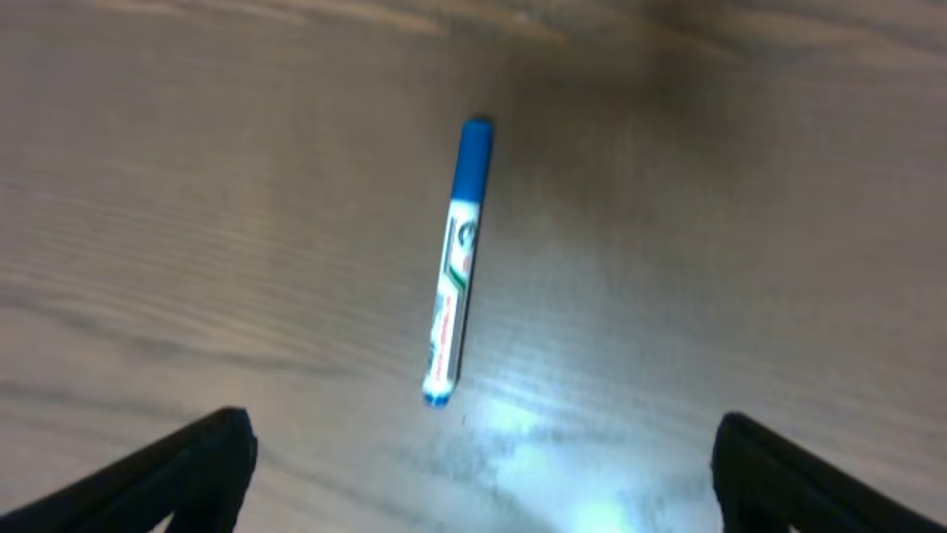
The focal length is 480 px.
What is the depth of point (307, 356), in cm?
26.9
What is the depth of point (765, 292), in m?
0.22
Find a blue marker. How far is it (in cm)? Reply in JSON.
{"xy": [468, 191], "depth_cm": 22.9}
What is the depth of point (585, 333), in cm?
23.5
